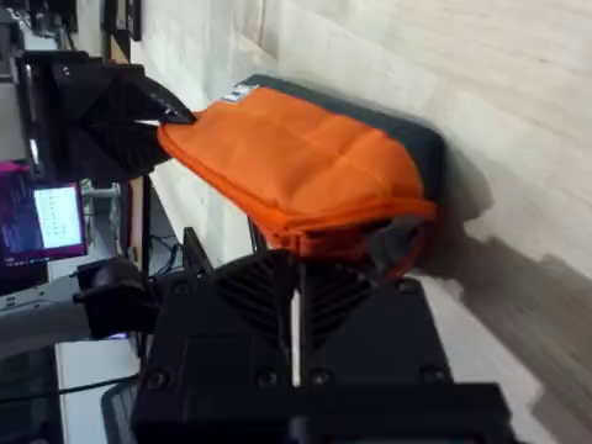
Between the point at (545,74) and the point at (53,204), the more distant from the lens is the point at (53,204).
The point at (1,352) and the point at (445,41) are 498 mm apart.
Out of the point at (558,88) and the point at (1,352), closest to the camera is the point at (558,88).
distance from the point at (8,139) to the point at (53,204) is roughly 1979 mm
